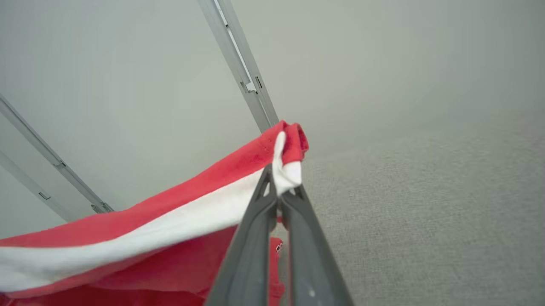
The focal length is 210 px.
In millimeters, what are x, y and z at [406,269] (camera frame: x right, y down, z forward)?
(116, 100, 179)

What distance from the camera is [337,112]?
61.8cm

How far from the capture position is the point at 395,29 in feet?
1.60

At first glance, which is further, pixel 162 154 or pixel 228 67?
pixel 162 154

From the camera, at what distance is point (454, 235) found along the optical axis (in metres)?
0.19

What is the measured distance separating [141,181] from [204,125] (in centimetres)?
47.8

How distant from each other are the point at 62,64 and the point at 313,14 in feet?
2.73

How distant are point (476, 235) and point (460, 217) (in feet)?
0.07

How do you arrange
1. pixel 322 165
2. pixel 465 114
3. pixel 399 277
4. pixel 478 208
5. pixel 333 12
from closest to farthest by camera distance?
pixel 399 277 < pixel 478 208 < pixel 322 165 < pixel 333 12 < pixel 465 114

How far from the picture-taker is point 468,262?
164mm

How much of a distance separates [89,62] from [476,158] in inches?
38.90

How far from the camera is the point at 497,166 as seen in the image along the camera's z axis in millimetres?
227

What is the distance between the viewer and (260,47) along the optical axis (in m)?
0.56

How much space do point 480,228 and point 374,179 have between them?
0.12m

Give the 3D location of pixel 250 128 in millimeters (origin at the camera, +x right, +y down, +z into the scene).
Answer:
(-72, -84, 699)

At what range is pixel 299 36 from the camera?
0.53 m

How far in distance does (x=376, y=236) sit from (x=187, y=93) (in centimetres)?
65.3

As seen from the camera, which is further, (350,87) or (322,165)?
(350,87)

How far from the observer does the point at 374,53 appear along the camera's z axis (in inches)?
20.54

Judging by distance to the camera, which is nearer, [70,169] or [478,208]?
[478,208]

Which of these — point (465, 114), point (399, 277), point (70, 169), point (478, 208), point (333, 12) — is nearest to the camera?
point (399, 277)

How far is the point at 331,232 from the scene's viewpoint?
0.24 metres

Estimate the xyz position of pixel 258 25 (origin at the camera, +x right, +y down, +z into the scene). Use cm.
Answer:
(-3.7, -32.7, 53.2)
